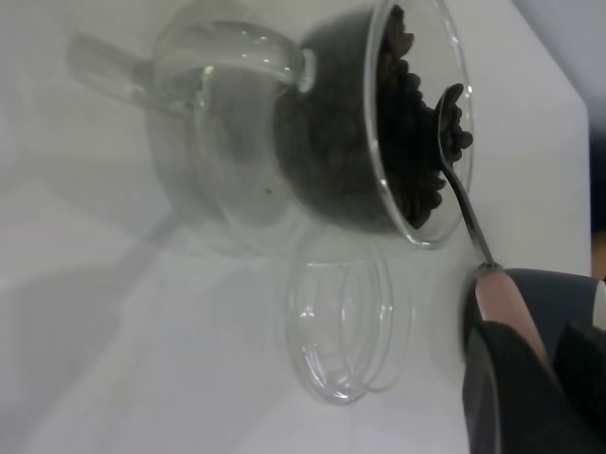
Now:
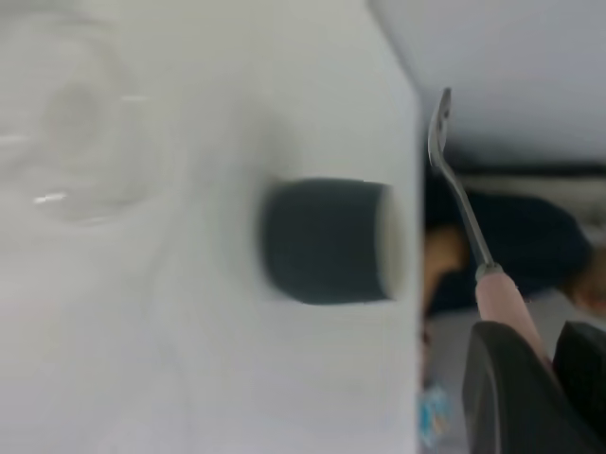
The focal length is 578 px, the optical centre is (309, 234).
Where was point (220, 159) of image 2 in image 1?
[420, 290]
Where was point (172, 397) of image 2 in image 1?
out of view
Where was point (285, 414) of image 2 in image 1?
out of view
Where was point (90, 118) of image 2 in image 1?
[334, 317]
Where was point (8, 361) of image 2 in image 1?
out of view
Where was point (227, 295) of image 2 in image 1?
[436, 412]
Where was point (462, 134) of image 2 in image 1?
out of view
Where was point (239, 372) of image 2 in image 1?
out of view
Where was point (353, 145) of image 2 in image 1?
[520, 203]
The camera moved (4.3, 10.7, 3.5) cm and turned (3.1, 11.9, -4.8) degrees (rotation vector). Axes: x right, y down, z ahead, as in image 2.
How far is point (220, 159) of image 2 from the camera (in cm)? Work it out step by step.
In image 1: (420, 290)
Lens distortion: small
Without the rotation = (420, 290) rotated by (-3.1, -11.9, 4.8) degrees = (293, 325)
Shift in y = 325 − 159 = 166 px
Pixels from centre = 325 − 234 = 91 px
Depth = (focal length × move down − pixels from centre × move ahead) ÷ shift = (578 × 10.7 − 91 × 3.5) ÷ 166 = (6184.6 − 318.5) ÷ 166 = 5866.1 ÷ 166 = 35.3 cm
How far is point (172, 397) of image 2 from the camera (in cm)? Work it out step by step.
In image 1: out of view, so can't triangulate
Estimated depth ≈ 30.8 cm
